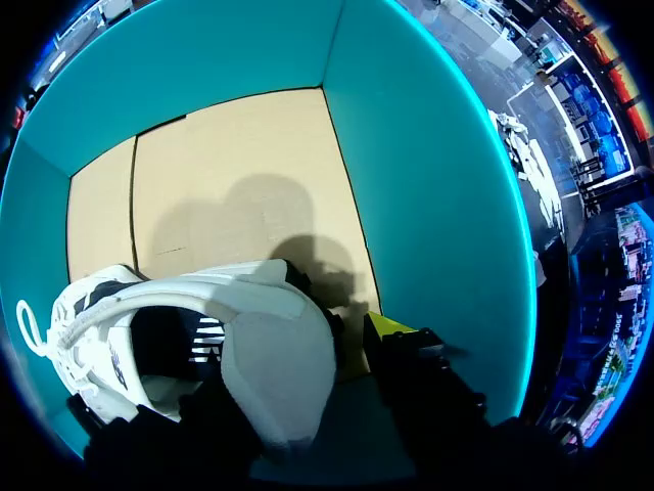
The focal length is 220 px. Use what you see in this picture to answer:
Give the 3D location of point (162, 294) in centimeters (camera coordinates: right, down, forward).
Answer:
(-6.6, 2.3, 6.4)

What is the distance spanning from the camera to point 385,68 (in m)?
0.090

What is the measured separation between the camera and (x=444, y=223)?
0.086 metres

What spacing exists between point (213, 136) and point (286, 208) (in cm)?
10.1

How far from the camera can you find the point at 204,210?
157 millimetres

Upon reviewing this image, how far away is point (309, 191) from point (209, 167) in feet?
0.300

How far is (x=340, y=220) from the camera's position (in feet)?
0.587

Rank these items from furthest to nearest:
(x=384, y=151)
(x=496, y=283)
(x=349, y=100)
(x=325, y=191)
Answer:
(x=325, y=191) > (x=349, y=100) > (x=384, y=151) > (x=496, y=283)

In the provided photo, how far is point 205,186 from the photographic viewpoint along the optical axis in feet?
0.521

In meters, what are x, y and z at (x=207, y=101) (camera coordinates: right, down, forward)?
(-0.121, -0.131, 0.157)

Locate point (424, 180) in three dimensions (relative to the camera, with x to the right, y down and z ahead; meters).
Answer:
(0.043, -0.026, 0.092)

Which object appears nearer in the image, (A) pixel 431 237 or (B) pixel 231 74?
(A) pixel 431 237

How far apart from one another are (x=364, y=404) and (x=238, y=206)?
0.181 meters

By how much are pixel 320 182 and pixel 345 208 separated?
3.1 centimetres

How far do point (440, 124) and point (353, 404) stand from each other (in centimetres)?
17.9

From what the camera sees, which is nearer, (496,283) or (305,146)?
(496,283)

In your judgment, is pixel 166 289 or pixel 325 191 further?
pixel 325 191

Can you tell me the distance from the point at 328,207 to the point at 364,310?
0.298 ft

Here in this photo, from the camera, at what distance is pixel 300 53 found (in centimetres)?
14.0

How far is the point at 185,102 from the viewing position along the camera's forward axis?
14.4 cm

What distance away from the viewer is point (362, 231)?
181 mm

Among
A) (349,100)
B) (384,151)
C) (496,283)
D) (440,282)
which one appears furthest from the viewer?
(349,100)

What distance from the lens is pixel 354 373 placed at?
162 mm
